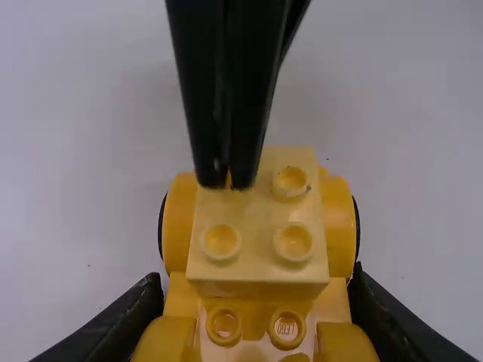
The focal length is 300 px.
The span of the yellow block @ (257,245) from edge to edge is 3.2 cm.
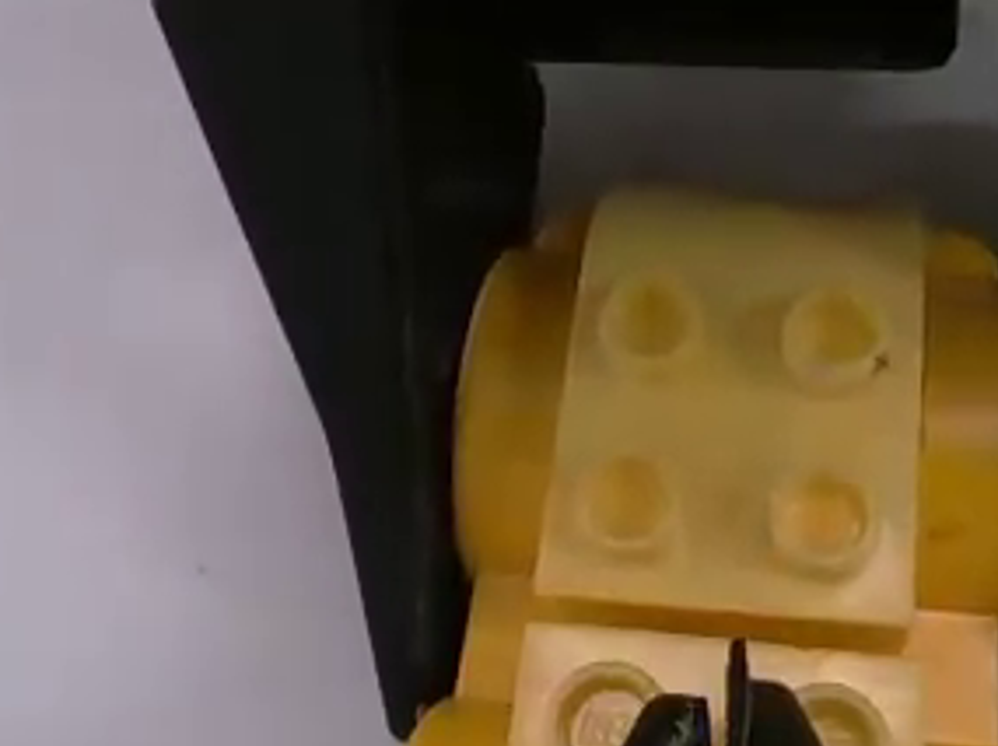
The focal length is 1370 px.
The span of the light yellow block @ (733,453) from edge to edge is 3.1 cm.
